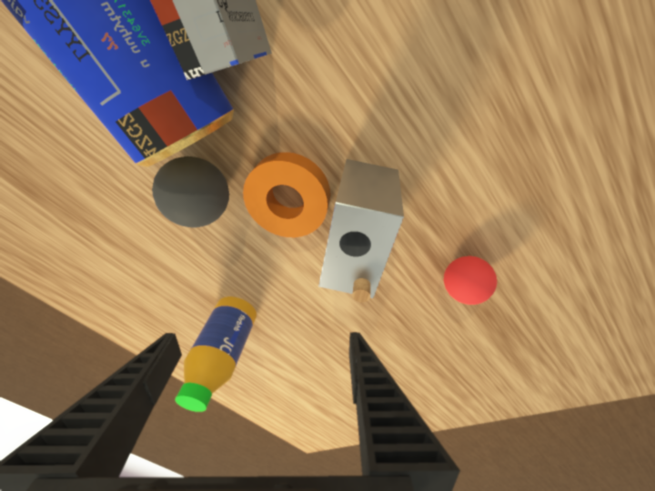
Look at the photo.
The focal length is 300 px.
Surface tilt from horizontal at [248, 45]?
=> 90°
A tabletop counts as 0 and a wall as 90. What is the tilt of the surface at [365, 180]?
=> 90°
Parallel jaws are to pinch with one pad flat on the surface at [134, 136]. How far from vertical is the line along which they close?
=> 6°
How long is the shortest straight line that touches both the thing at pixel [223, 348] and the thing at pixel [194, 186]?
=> 5 in
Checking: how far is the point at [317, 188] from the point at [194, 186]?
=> 4 in
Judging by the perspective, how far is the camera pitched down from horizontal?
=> 52°
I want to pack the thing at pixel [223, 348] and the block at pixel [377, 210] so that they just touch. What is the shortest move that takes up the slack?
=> 6 in
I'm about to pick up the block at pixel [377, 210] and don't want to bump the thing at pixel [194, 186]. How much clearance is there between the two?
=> 3 in
